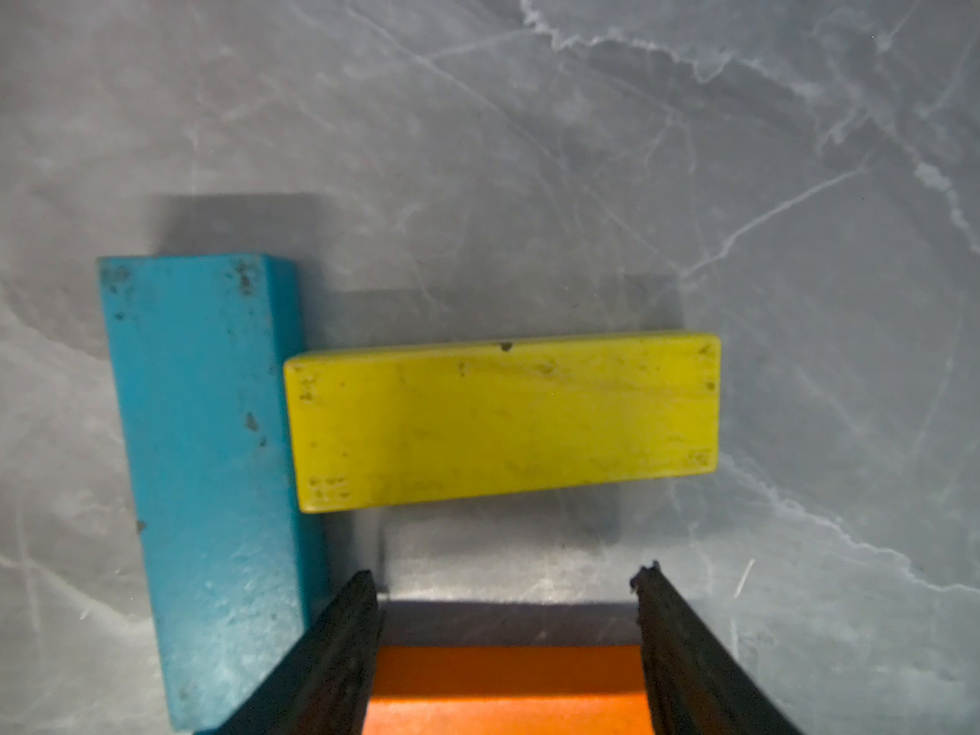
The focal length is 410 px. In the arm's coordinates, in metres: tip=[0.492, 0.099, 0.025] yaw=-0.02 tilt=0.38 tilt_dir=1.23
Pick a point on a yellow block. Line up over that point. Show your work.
Yellow block: at (504, 420)
Going straight down, the gripper lands at: (506, 565)
Error right in the picture: about -0.002 m
Error up in the picture: about 0.039 m
Picture right, in the arm's axes = (cos(yaw), sin(yaw)) = (cos(-0.02), sin(-0.02)) = (1.000, -0.020)
Picture up, in the arm's axes = (-sin(yaw), cos(yaw)) = (0.020, 1.000)
Move = error right * picture right + error up * picture up = -0.002 * (1.000, -0.020) + 0.039 * (0.020, 1.000) = (-0.001, 0.039) m
New position = tip + move = (0.492, 0.099) + (-0.001, 0.039) = (0.491, 0.138) m
Length of the move = sqrt((-0.001)^2 + 0.039^2) = 0.039 m
Lined up before the move (within 0.02 m)? 0.039 >= 0.02, so no
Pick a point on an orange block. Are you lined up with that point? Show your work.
Orange block: at (506, 693)
Going straight down, the gripper lands at: (506, 565)
Error right in the picture: about -0.001 m
Error up in the picture: about -0.023 m
Picture right, in the arm's axes = (cos(yaw), sin(yaw)) = (cos(-0.02), sin(-0.02)) = (1.000, -0.020)
Picture up, in the arm's axes = (-sin(yaw), cos(yaw)) = (0.020, 1.000)
Move = error right * picture right + error up * picture up = -0.001 * (1.000, -0.020) + (-0.023) * (0.020, 1.000) = (-0.001, -0.023) m
New position = tip + move = (0.492, 0.099) + (-0.001, -0.023) = (0.491, 0.076) m
Length of the move = sqrt((-0.001)^2 + (-0.023)^2) = 0.023 m
Lined up (within 0.02 m)? 0.023 >= 0.02, so no
